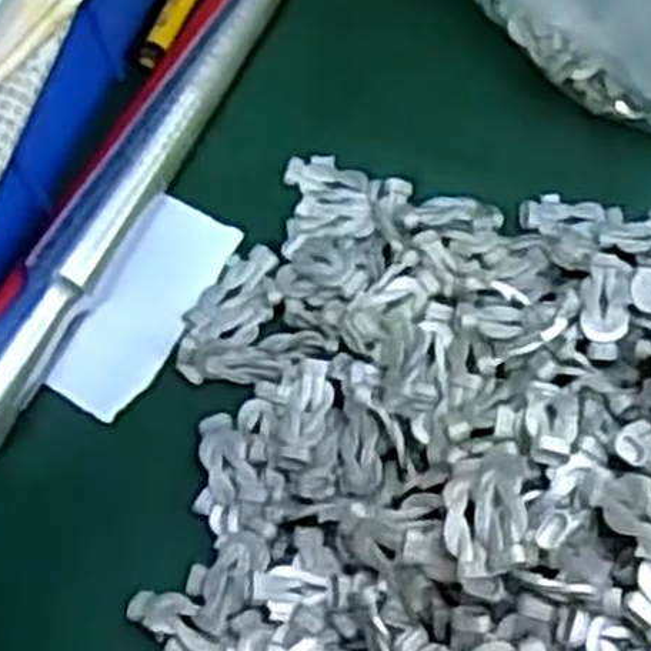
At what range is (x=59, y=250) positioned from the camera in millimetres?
363

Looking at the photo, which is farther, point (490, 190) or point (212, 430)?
point (490, 190)

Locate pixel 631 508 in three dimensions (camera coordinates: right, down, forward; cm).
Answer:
(7.5, 4.5, 27.1)

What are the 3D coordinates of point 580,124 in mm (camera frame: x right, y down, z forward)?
(90, -71, 400)

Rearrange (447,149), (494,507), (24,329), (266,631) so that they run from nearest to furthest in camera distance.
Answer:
(494,507), (266,631), (24,329), (447,149)

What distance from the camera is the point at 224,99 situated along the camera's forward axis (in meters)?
0.400

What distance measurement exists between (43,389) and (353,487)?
0.346 feet

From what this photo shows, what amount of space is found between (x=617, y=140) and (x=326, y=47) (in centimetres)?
11.0

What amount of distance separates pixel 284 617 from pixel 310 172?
0.496 feet

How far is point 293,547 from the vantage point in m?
0.331

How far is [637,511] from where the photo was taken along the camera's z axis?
0.887 feet

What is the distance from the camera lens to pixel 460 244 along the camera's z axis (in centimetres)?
36.4

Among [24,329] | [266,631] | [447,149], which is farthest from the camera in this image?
[447,149]

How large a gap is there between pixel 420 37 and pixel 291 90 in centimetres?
5.4

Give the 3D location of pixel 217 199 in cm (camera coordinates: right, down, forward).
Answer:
(-3.6, -4.2, 38.7)

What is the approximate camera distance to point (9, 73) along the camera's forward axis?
293 millimetres

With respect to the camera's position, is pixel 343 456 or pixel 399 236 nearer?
pixel 343 456

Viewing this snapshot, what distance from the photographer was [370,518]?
1.009 ft

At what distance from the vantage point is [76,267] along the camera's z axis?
0.359m

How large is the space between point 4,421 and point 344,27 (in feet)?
0.610

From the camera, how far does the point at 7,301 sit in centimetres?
36.6

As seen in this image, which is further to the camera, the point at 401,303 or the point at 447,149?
the point at 447,149

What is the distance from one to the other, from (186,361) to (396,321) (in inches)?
2.62
